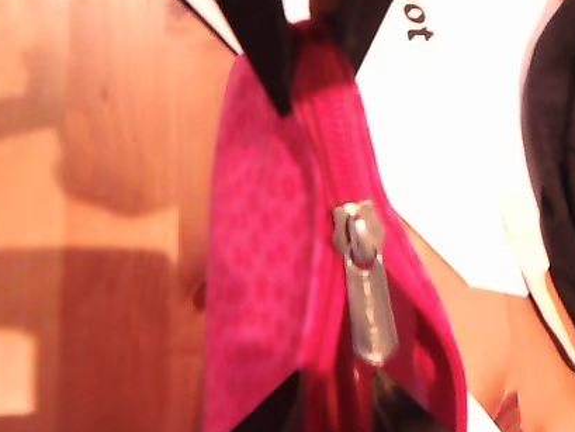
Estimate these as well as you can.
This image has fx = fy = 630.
**Pixel <459, 277> and pixel <473, 7>: which is further from the camera?**
pixel <473, 7>

**Looking at this photo, what's the depth of pixel <502, 27>?**
around 0.415m

**What distance is pixel <449, 86> from the camera at?**
around 0.389m

